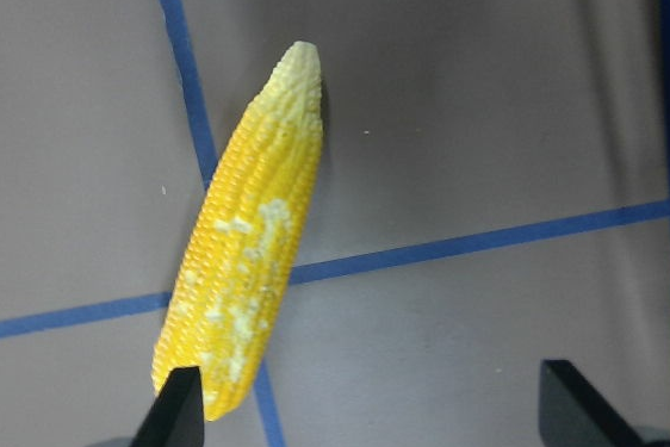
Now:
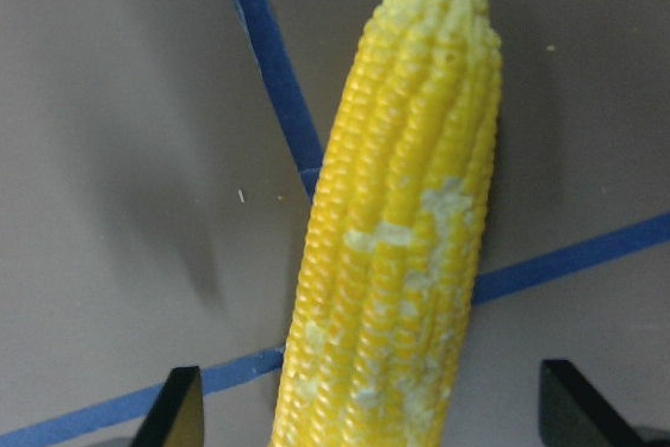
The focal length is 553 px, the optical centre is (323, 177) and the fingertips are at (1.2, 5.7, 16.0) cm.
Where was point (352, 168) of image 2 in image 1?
[225, 186]
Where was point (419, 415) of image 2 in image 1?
[244, 333]
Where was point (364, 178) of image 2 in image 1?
[230, 192]
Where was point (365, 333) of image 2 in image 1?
[217, 279]
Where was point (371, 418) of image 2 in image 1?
[214, 328]
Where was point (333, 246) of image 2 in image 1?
[207, 227]
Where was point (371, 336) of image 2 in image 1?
[220, 281]
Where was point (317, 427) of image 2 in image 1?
[183, 331]
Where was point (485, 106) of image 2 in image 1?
[303, 164]
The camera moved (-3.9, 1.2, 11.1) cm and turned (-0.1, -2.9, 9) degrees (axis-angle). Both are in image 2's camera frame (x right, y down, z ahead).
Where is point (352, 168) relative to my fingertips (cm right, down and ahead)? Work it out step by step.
Same point in image 1: (225, 186)
Lens distortion: small
With the camera's turn undone = (225, 186) rotated by (0.1, 2.9, -9) degrees = (256, 198)
Disparity in x = 256 - 352 = -96 px
Pixels from centre = 256 - 323 = -67 px
Depth = (focal length * move right - pixels from centre * move ahead) / disparity = (553 * (-3.9) - (-67) * 11.1) / (-96) = (-2156.7 - (-743.7)) / (-96) = -1413 / (-96) = 14.7 cm
Right of the camera = (x - centre x) * depth / focal length = (352 - 323) * 14.7 / 553 = 0.8 cm
Down from the camera = (y - centre y) * depth / focal length = (168 - 177) * 14.7 / 553 = -0.2 cm
Offset = (right, down, depth) - fingertips = (0.8, -0.2, 14.7) - (1.2, 5.7, 16.0) = (-0.4, -5.9, -1.3) cm
Would the fingertips close on that exact spot? no
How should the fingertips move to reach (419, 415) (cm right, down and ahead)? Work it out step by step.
Same point in image 1: (244, 333)
Lens distortion: small
With the camera's turn undone = (244, 333) rotated by (0.1, 2.9, -9) degrees = (297, 339)
Disparity in x = 297 - 419 = -122 px
Pixels from centre = 297 - 323 = -26 px
Depth = (focal length * move right - pixels from centre * move ahead) / disparity = (553 * (-3.9) - (-26) * 11.1) / (-122) = (-2156.7 - (-288.6)) / (-122) = -1868.1 / (-122) = 15.3 cm
Right of the camera = (x - centre x) * depth / focal length = (419 - 323) * 15.3 / 553 = 2.7 cm
Down from the camera = (y - centre y) * depth / focal length = (415 - 177) * 15.3 / 553 = 6.6 cm
Offset = (right, down, depth) - fingertips = (2.7, 6.6, 15.3) - (1.2, 5.7, 16.0) = (1.5, 0.9, -0.7) cm
Would the fingertips close on that exact spot? yes
